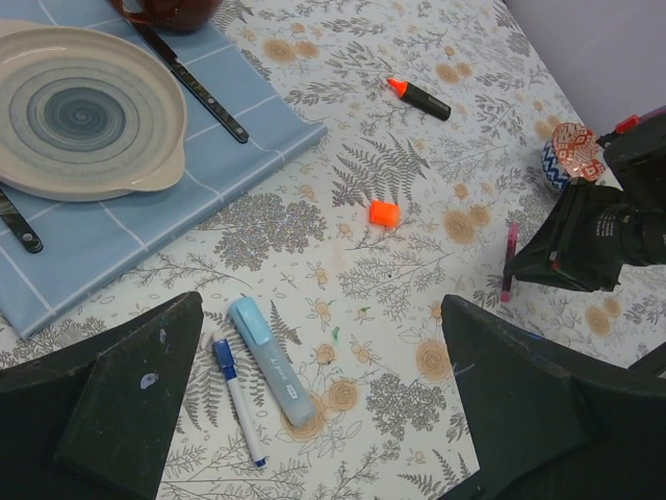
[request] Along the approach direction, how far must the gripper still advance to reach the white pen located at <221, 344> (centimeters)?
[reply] 7.5 centimeters along the approach axis.
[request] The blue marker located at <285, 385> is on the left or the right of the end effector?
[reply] Left, judging by the image.
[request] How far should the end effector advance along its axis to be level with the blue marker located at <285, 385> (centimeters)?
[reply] That'd be 5.2 centimeters.
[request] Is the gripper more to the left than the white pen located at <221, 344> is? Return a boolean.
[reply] false
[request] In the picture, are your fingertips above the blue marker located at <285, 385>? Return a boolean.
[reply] True.
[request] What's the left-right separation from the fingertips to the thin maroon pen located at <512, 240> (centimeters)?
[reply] Around 23.6 centimeters right.
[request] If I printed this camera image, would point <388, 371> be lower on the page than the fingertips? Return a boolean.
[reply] True.
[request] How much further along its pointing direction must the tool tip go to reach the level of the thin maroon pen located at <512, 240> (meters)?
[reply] Roughly 0.261 meters.
